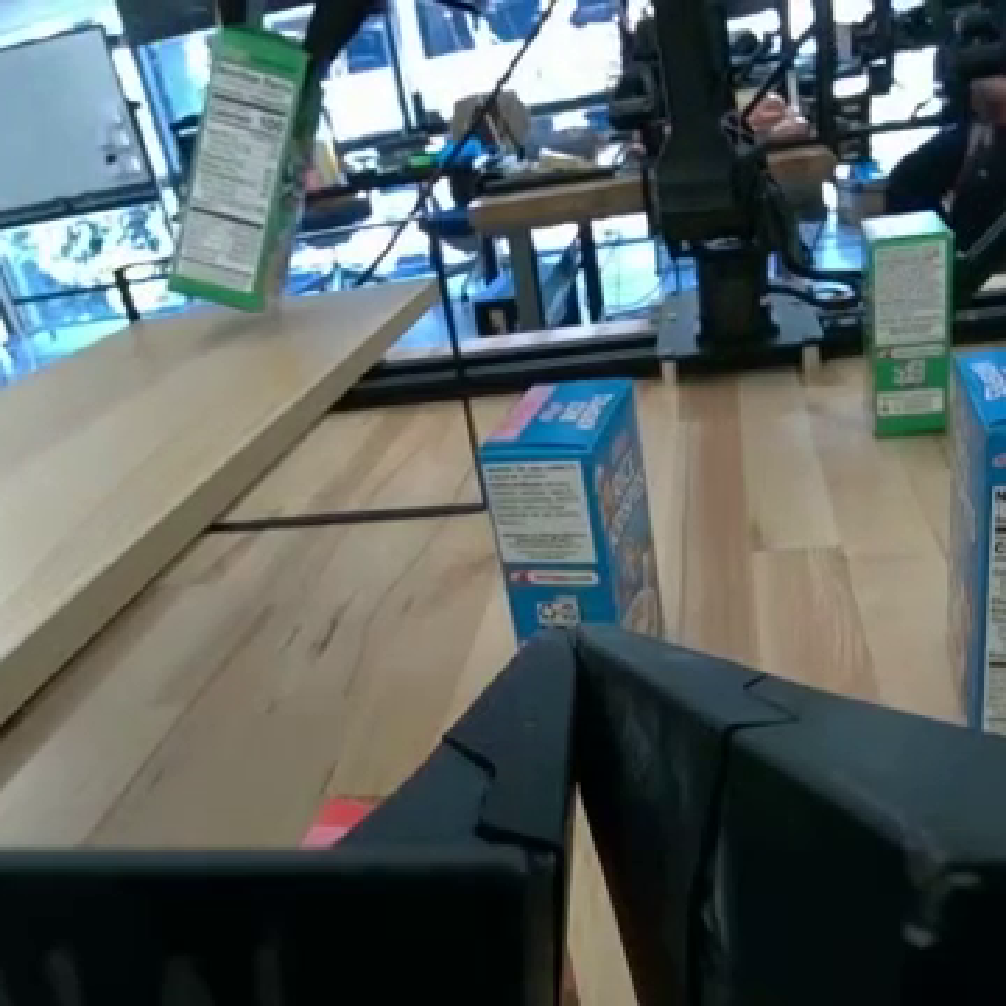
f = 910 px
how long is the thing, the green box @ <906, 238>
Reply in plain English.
It measures roughly 5.1 inches.
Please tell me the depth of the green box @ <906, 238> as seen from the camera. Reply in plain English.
19.7 inches or so.
